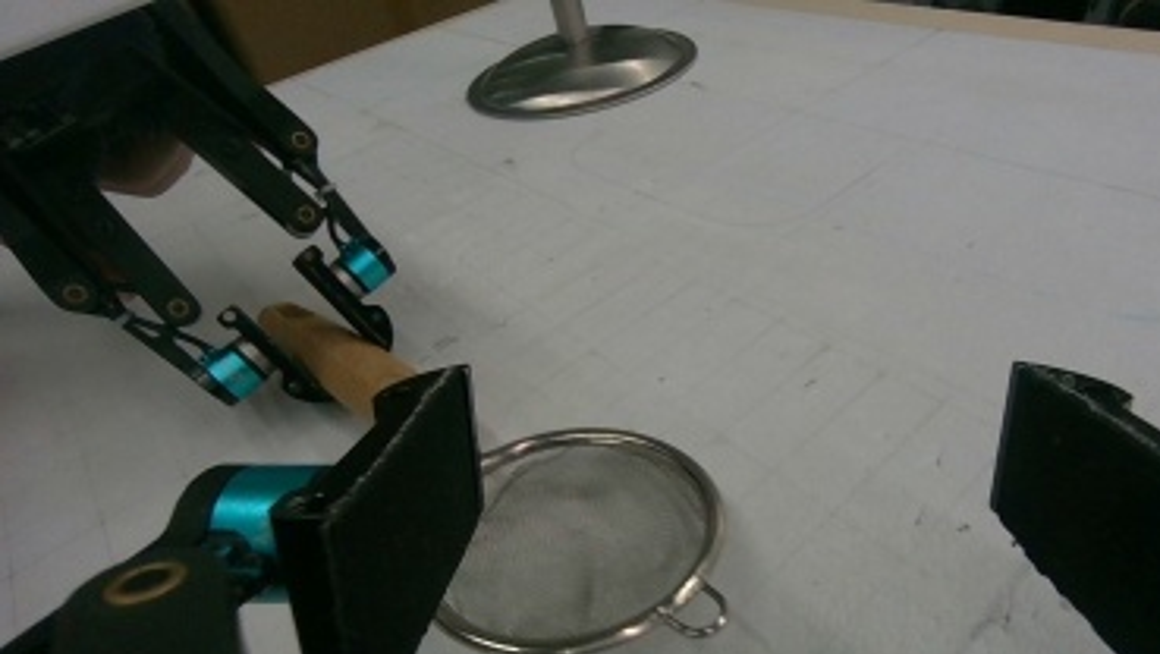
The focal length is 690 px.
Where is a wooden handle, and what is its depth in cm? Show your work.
Pixel: (353, 369)
Opposite edges: (315, 379), (345, 331)
Size in pixels = sqrt((345 - 315)^2 + (379 - 331)^2) = 57 px
True size: about 1.8 cm
Depth = focal length * true size / size in pixels = 690 * 1.8 / 57 = 21.8 cm
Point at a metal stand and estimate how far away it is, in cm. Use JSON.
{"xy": [589, 67], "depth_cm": 41.5}
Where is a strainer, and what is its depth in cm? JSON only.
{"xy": [589, 558], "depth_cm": 16.4}
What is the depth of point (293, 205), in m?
0.208
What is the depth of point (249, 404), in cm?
23.3
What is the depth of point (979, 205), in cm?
24.9
